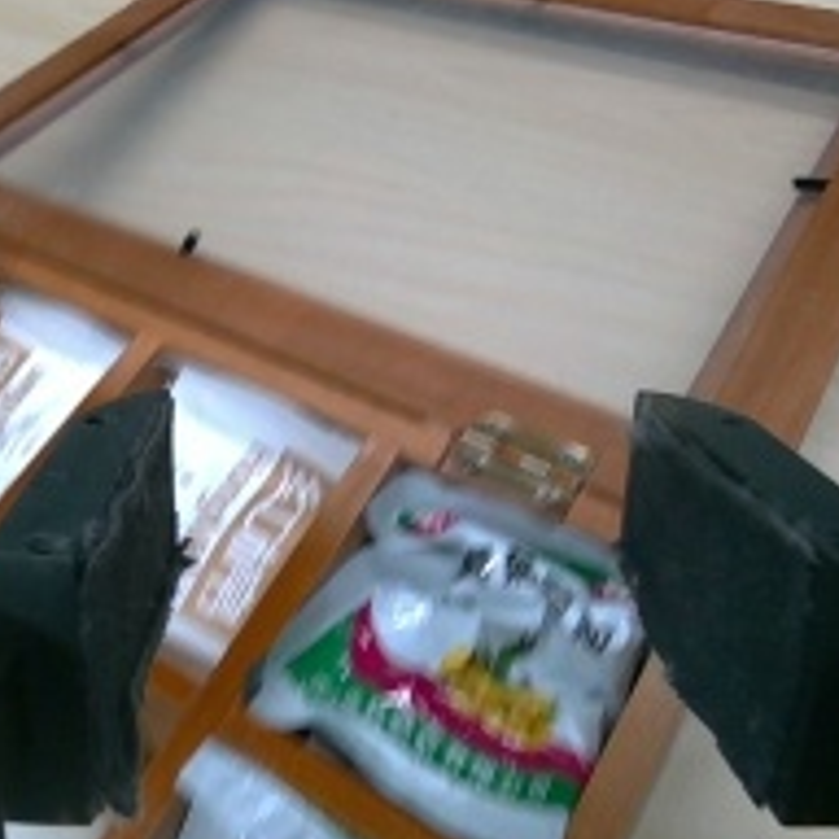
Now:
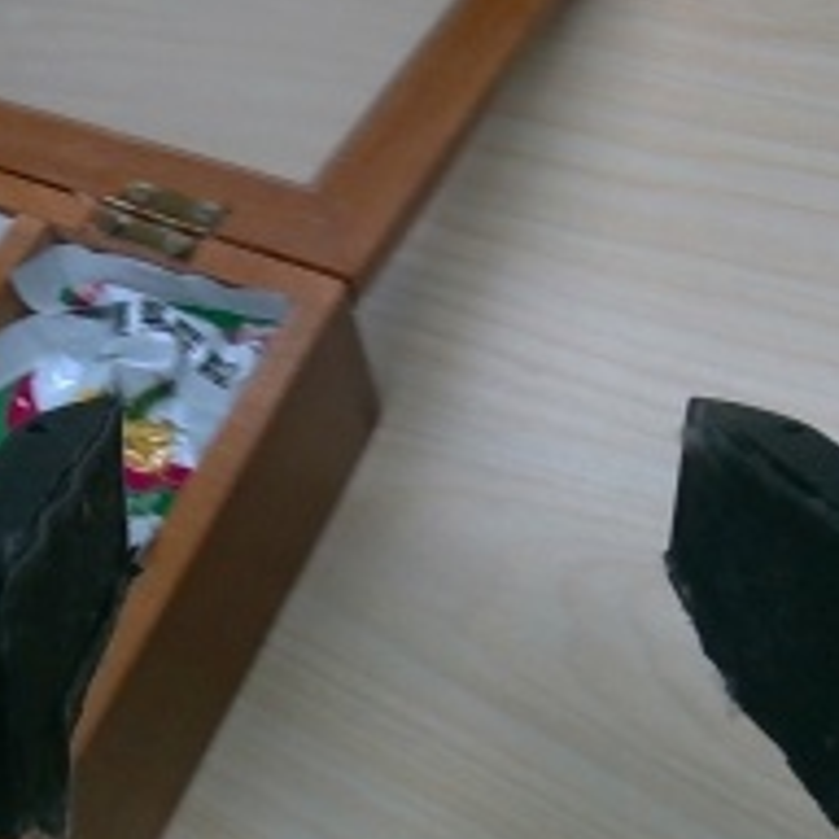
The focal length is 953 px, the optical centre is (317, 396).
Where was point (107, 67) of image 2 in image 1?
[379, 244]
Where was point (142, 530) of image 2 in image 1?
[535, 826]
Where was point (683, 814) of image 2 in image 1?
out of view
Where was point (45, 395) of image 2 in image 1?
[387, 628]
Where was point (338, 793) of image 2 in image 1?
out of view
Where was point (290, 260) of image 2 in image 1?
hidden
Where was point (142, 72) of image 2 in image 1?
[417, 252]
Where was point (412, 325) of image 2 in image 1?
hidden
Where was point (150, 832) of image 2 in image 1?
out of view
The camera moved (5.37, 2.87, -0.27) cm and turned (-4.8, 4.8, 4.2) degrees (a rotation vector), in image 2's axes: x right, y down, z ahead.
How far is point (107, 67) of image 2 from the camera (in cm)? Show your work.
Match in image 1: (379, 244)
Lens distortion: small
Without the rotation = (379, 244) rotated by (4.8, -4.8, -4.2) degrees = (285, 160)
Shift in x = 285 - 107 = 178 px
Pixels from centre = 285 - 317 = -32 px
Depth = (focal length * move right - pixels from centre * move ahead) / shift = (953 * 5.37 - (-32) * (-0.27)) / 178 = (5117.61 - 8.64) / 178 = 5108.97 / 178 = 28.7 cm
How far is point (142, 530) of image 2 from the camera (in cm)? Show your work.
Match in image 1: (535, 826)
Lens distortion: small
Without the rotation = (535, 826) rotated by (4.8, -4.8, -4.2) degrees = (473, 714)
Shift in x = 473 - 142 = 331 px
Pixels from centre = 473 - 317 = 156 px
Depth = (focal length * move right - pixels from centre * move ahead) / shift = (953 * 5.37 - 156 * (-0.27)) / 331 = (5117.61 - (-42.12)) / 331 = 5159.73 / 331 = 15.6 cm
